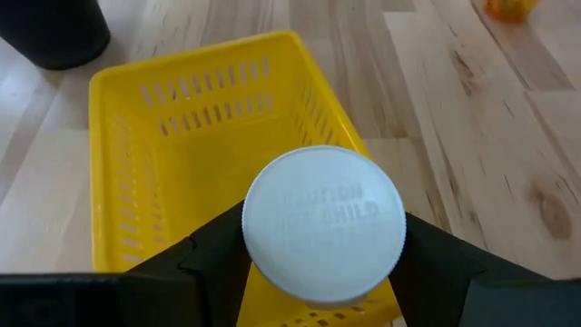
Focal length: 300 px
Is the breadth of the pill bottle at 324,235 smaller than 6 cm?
Yes

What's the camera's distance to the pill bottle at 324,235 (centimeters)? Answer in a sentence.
Measured from the camera, the pill bottle at 324,235 is 7.6 cm away.

